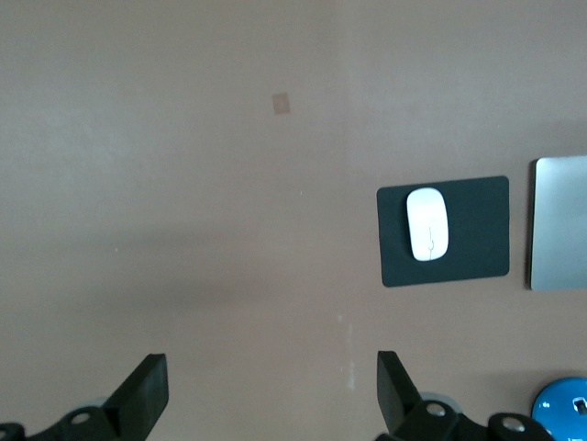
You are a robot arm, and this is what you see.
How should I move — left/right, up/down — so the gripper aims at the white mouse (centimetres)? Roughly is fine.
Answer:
right by 21 / up by 5
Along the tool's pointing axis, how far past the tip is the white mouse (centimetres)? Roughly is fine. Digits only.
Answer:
38
